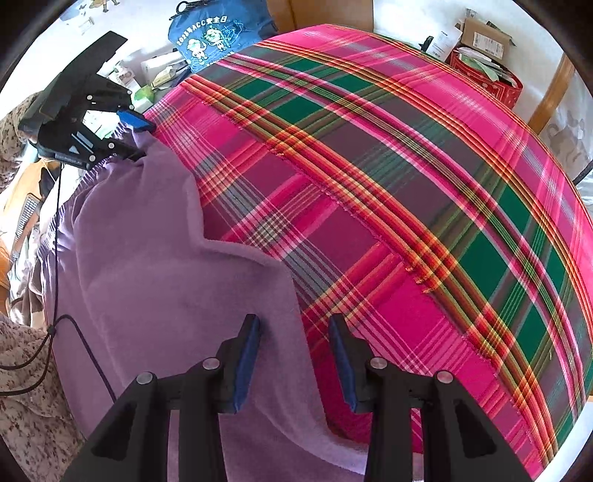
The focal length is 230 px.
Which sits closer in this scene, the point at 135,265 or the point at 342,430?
the point at 342,430

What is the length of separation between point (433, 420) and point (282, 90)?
283mm

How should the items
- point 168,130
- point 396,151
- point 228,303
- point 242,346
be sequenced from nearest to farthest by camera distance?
point 242,346
point 228,303
point 396,151
point 168,130

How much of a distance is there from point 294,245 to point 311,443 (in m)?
0.124

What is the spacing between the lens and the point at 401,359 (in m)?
0.116

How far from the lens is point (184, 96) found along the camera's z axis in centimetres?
23.4

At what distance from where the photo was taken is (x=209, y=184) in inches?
6.85

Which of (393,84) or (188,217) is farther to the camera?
(393,84)

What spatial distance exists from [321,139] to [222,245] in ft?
0.376

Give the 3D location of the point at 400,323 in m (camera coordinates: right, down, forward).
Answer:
(0.063, 0.038, 0.122)

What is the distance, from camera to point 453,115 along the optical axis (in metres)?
0.156

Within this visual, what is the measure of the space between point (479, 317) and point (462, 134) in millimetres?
168

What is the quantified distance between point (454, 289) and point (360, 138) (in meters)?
0.135

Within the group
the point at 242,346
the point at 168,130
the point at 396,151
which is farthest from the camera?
the point at 168,130

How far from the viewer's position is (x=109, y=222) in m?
0.169

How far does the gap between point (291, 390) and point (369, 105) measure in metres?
0.237

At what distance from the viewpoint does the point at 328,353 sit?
12.5cm

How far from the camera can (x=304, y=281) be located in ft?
0.456

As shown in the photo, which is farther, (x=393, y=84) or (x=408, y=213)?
(x=393, y=84)

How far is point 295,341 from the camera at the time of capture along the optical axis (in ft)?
0.380

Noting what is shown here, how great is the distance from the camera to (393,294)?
5.01 inches

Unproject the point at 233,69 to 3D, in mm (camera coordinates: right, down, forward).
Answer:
(-87, -274, 232)

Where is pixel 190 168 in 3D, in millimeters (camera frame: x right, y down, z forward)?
(-97, -86, 184)
